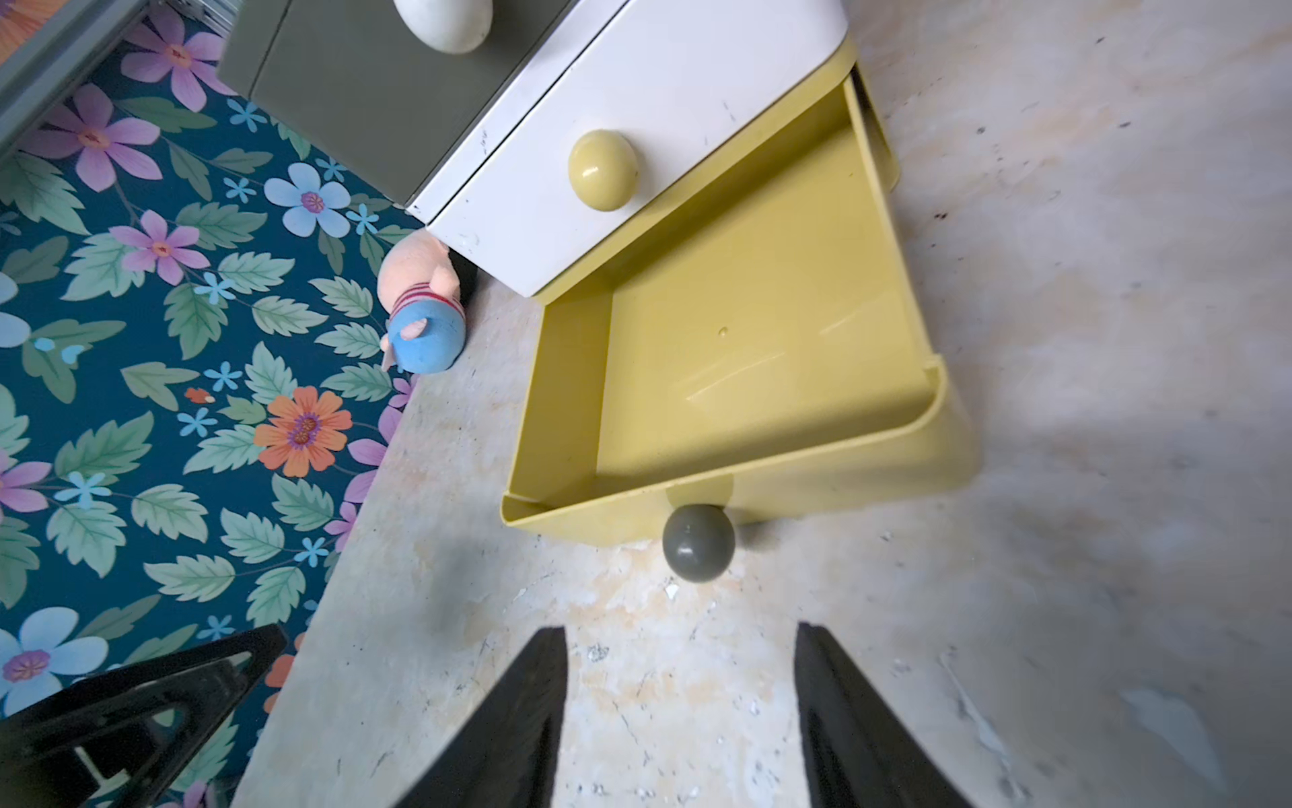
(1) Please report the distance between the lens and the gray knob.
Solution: ~17 centimetres
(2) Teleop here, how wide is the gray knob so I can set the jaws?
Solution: ~3 centimetres
